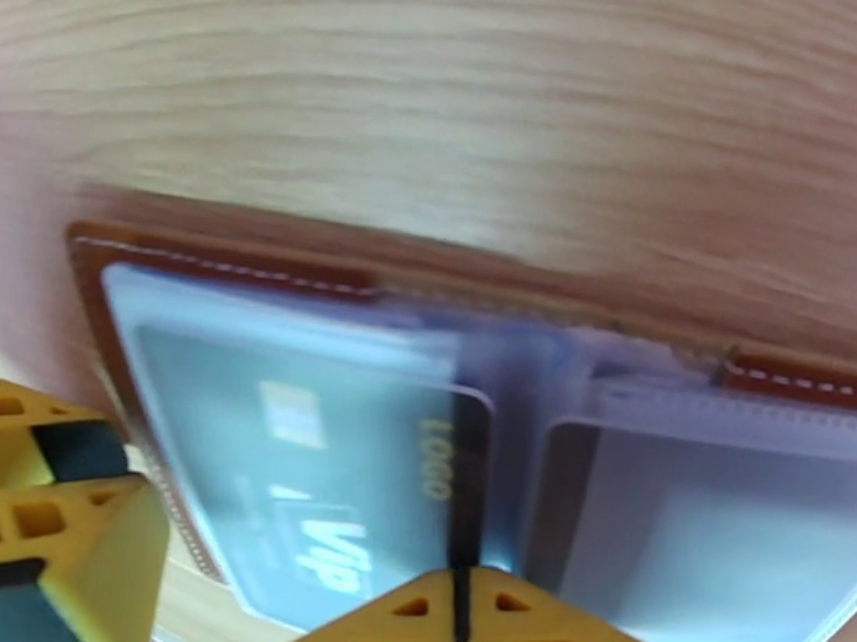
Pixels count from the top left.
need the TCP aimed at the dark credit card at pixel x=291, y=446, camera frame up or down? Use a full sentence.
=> As shown by the wrist cam, the gripper reaches the dark credit card at pixel x=291, y=446 in aim by moving up.
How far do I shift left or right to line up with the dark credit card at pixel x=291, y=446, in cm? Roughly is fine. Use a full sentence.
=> The TCP must translate sideways to align with the dark credit card at pixel x=291, y=446, by 3 centimetres left.
